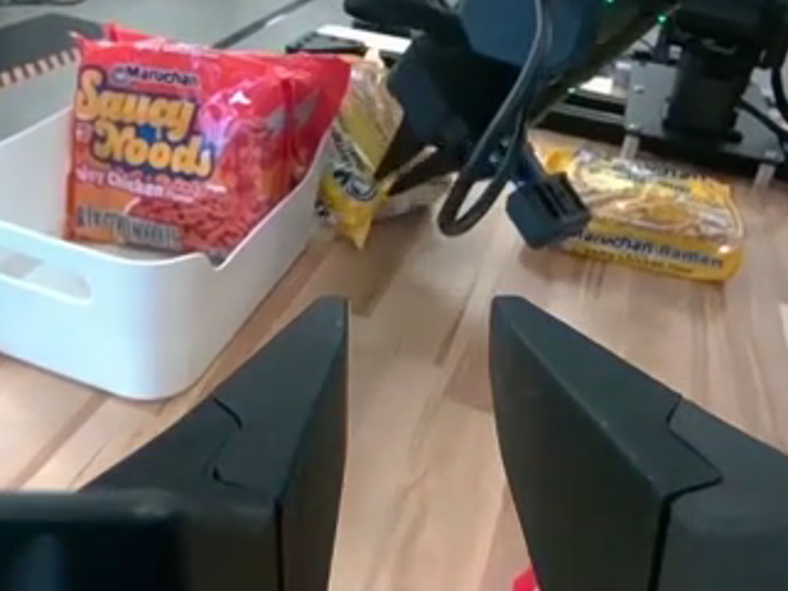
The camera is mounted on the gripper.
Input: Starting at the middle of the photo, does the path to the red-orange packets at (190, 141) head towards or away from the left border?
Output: towards
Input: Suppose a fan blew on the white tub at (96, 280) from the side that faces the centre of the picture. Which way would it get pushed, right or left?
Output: left
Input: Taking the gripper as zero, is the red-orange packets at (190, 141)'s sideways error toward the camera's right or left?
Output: left
